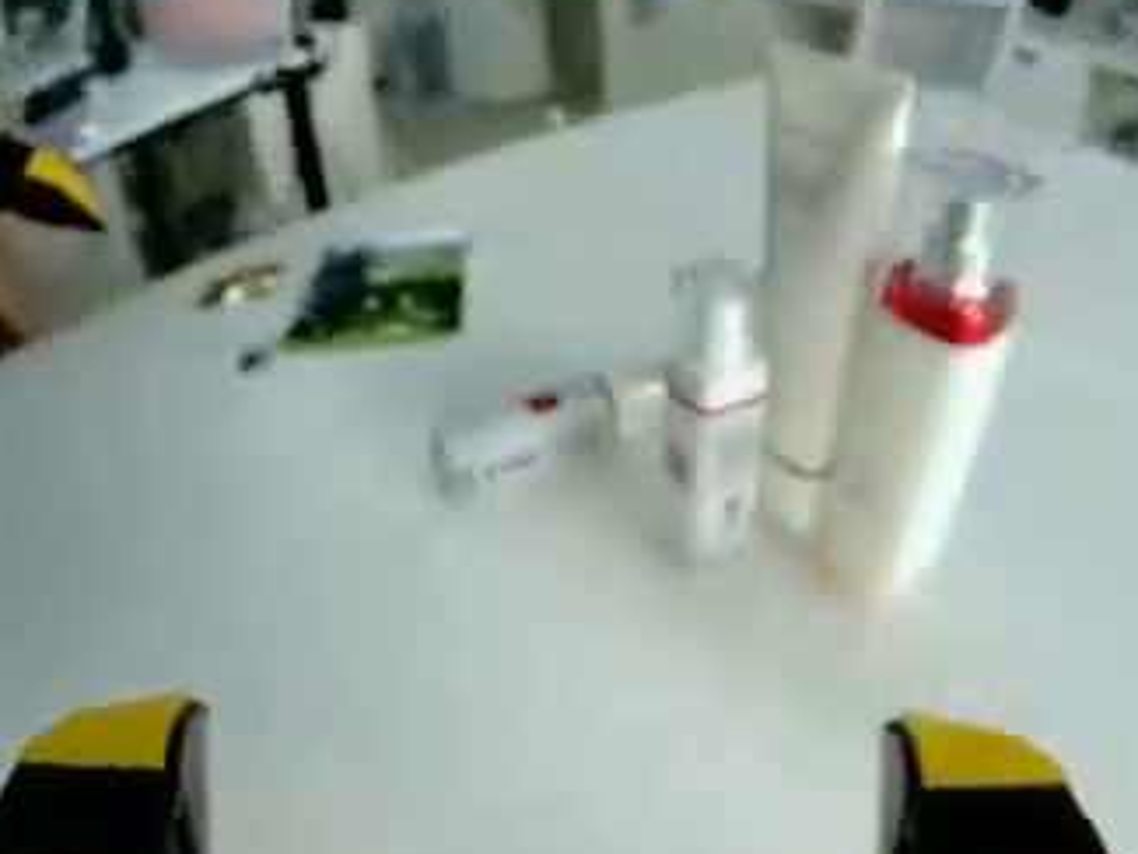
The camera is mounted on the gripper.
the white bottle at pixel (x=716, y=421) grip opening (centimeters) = 3
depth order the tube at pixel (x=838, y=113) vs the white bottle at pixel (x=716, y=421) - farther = white bottle
